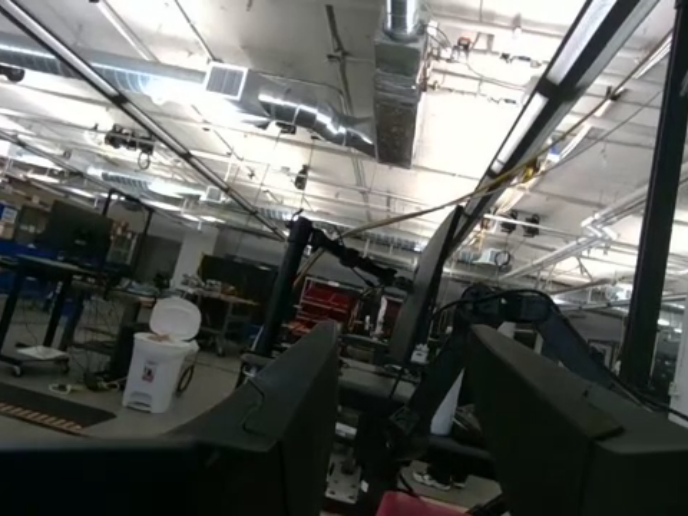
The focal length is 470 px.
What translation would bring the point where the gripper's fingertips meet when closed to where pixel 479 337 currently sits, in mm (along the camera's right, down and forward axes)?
(14, -3, -13)

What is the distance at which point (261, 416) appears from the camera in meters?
0.063

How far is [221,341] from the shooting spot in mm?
4935

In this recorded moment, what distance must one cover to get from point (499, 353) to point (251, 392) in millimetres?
46

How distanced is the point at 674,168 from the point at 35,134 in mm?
5954

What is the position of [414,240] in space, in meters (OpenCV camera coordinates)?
(0.790, -0.196, 5.114)

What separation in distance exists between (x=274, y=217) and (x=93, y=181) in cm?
205.5

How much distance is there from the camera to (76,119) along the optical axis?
472.9 cm

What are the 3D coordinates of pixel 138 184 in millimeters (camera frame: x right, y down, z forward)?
(-2315, -832, 5320)

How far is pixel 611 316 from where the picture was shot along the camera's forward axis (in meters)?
4.861

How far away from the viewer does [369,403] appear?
80.8cm

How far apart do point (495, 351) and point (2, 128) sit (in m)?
6.301

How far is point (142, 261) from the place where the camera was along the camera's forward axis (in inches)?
207.51

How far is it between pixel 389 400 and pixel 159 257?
5.003 metres

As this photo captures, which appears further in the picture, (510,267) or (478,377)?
(510,267)

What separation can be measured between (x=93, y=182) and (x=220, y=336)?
2.301 metres

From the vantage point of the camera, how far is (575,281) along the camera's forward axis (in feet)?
16.608

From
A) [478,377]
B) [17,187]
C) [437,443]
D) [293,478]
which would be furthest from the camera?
[17,187]

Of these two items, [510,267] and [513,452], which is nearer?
[513,452]

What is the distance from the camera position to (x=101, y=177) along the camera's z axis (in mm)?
5268

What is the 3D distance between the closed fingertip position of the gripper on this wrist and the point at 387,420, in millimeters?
675

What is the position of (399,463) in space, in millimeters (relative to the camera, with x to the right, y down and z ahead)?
(90, 334, 744)

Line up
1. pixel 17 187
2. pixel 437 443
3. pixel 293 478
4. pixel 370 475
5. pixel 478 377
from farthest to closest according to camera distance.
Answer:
pixel 17 187 > pixel 437 443 > pixel 370 475 > pixel 478 377 > pixel 293 478

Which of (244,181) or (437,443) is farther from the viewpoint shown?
(244,181)

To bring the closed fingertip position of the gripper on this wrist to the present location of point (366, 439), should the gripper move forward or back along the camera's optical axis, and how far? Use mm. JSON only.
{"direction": "forward", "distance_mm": 642}

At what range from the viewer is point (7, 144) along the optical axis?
5.144 m

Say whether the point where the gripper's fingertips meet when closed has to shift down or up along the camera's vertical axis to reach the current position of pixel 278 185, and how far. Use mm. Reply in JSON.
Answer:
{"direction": "up", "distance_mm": 836}
